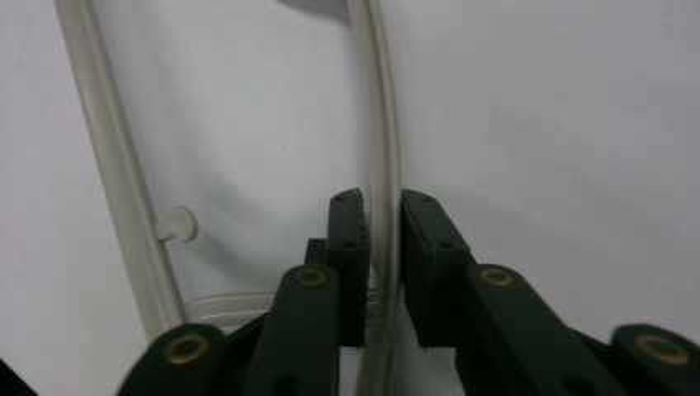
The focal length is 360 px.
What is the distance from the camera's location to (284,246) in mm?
110

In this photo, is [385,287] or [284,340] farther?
[385,287]

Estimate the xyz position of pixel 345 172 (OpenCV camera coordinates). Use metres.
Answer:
(-0.001, -0.007, 0.107)

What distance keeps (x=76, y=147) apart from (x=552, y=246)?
156 millimetres

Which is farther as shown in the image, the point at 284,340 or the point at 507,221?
the point at 507,221

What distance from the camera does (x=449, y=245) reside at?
0.07 meters

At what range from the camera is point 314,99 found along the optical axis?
4.67 inches

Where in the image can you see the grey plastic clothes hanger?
(106, 155)

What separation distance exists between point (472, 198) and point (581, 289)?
0.04 m

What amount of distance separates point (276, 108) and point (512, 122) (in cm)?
7.6

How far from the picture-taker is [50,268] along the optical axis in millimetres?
114

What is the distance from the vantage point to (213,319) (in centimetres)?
8.8

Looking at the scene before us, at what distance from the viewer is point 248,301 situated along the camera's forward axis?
0.291ft

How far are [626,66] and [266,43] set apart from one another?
0.384 ft

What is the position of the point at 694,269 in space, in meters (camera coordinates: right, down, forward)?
(0.095, 0.020, 0.099)

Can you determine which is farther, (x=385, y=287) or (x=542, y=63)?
(x=542, y=63)

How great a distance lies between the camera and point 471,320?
0.223 feet

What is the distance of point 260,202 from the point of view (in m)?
0.11
